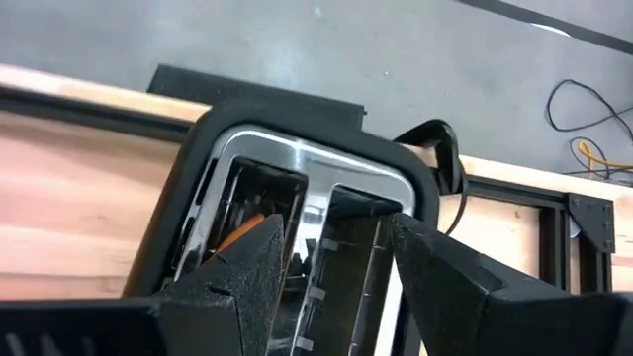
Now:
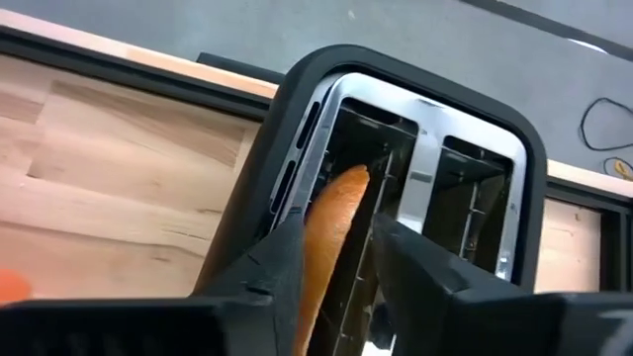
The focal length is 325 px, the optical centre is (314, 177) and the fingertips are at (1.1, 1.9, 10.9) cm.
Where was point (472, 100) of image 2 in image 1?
[364, 145]
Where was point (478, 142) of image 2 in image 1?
[365, 189]
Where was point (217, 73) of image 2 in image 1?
[155, 102]
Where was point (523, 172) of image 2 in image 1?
[412, 211]
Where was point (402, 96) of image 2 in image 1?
[292, 151]
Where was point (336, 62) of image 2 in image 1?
[232, 120]
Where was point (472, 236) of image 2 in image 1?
[372, 268]
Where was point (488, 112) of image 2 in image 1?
[378, 156]
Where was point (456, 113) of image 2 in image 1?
[346, 160]
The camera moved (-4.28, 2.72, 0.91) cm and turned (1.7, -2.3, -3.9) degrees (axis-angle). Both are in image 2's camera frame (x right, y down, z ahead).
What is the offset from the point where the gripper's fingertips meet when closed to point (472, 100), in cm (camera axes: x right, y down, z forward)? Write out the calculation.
In image 1: (364, 145)
Lens distortion: small
Corrected for the turn = (364, 145) rotated by (-1.7, 2.3, 3.9) degrees = (379, 158)
Disparity in x = 379 - 472 = -93 px
Pixels from centre = 379 - 314 = 65 px
Depth = (focal length * move right - pixels from centre * move ahead) / disparity = (325 * (-4.28) - 65 * 0.91) / (-93) = (-1391 - 59.15) / (-93) = -1450.15 / (-93) = 15.6 cm
Right of the camera = (x - centre x) * depth / focal length = (472 - 314) * 15.6 / 325 = 7.6 cm
Down from the camera = (y - centre y) * depth / focal length = (100 - 177) * 15.6 / 325 = -3.7 cm
Offset = (right, down, depth) - fingertips = (7.6, -3.7, 15.6) - (1.1, 1.9, 10.9) = (6.5, -5.6, 4.7) cm
Between the fingers? no
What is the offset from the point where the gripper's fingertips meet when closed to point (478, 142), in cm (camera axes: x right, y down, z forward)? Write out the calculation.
In image 1: (365, 189)
Lens distortion: small
Corrected for the turn = (365, 189) rotated by (-1.7, 2.3, 3.9) degrees = (377, 203)
Disparity in x = 377 - 478 = -101 px
Pixels from centre = 377 - 314 = 63 px
Depth = (focal length * move right - pixels from centre * move ahead) / disparity = (325 * (-4.28) - 63 * 0.91) / (-101) = (-1391 - 57.33) / (-101) = -1448.33 / (-101) = 14.3 cm
Right of the camera = (x - centre x) * depth / focal length = (478 - 314) * 14.3 / 325 = 7.2 cm
Down from the camera = (y - centre y) * depth / focal length = (142 - 177) * 14.3 / 325 = -1.5 cm
Offset = (right, down, depth) - fingertips = (7.2, -1.5, 14.3) - (1.1, 1.9, 10.9) = (6.1, -3.4, 3.4) cm
Between the fingers? no
